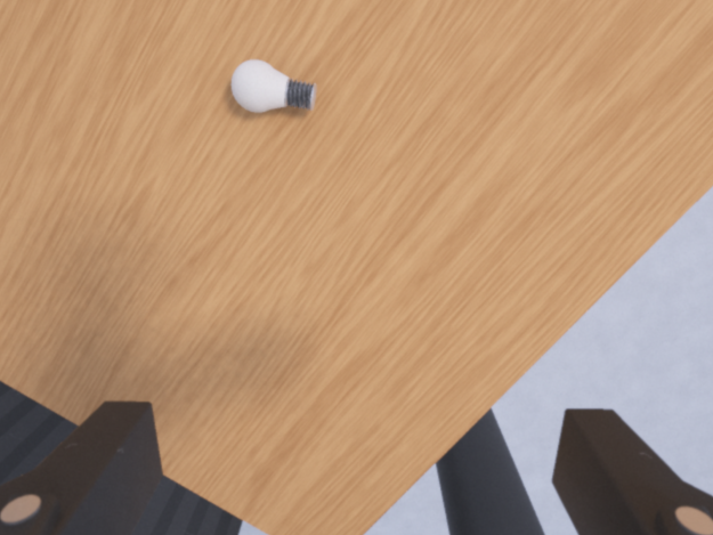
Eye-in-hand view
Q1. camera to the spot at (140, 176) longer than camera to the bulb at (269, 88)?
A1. Yes.

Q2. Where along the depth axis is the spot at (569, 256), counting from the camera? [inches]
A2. The spot at (569, 256) sits about 10.8 in away.

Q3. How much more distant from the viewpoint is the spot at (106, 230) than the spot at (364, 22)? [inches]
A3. My estimate is 1.5 in.

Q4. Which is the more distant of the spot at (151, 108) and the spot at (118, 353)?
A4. That would be the spot at (118, 353).

